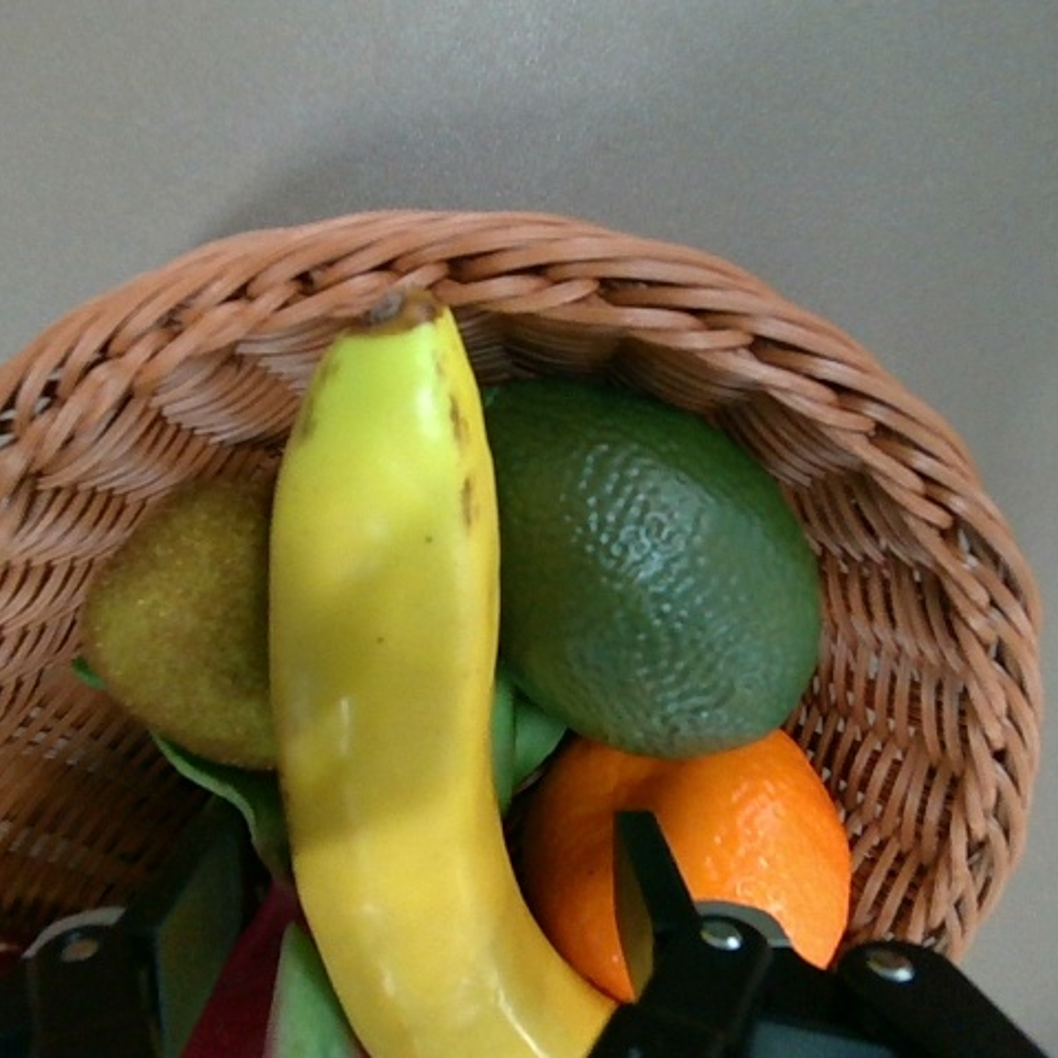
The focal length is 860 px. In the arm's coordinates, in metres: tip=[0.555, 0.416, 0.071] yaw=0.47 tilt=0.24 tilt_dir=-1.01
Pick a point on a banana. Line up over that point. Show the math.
Banana: at (393, 730)
Where the gripper would land: (425, 843)
Gap right in the image ≈ -0.003 m
Gap up in the image ≈ 0.040 m
Image right, in the arm's axes = (cos(yaw), sin(yaw)) = (cos(0.47), sin(0.47)) = (0.892, 0.453)
Image up, in the arm's axes = (-sin(yaw), cos(yaw)) = (-0.453, 0.892)
Move = gap right × image right + gap up × image up = -0.003 × (0.892, 0.453) + 0.040 × (-0.453, 0.892) = (-0.021, 0.034) m
Goal = tip + move = (0.555, 0.416) + (-0.021, 0.034) = (0.534, 0.450) m
Distance to move = √((-0.021)² + 0.034²) = 0.040 m
Lined up before the move (within 0.02 m)? 0.040 ≥ 0.02, so no
